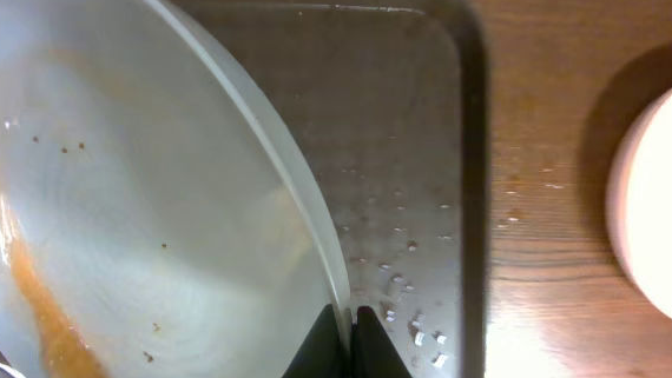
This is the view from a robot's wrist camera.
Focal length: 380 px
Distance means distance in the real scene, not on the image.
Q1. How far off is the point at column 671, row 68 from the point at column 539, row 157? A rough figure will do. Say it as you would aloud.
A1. Twelve centimetres

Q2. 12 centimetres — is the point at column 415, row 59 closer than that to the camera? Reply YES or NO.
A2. NO

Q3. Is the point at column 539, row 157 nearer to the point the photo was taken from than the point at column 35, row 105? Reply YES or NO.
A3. NO

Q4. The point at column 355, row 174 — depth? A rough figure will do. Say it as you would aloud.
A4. Twenty-four centimetres

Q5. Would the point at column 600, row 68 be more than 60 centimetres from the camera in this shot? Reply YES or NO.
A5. NO

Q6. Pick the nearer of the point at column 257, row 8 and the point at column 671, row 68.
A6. The point at column 257, row 8

